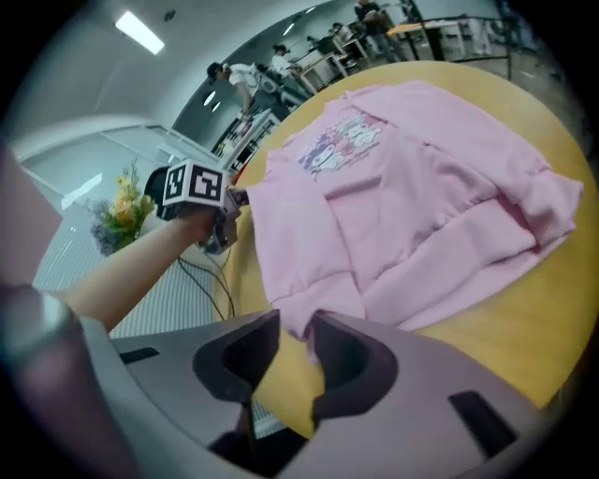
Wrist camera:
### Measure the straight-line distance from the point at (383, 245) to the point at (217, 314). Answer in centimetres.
42.2

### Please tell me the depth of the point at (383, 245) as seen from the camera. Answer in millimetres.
129

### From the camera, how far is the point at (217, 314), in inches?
13.3

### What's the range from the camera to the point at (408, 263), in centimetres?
10.9

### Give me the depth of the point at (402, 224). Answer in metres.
0.119

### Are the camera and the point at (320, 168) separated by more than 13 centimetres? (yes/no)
Yes

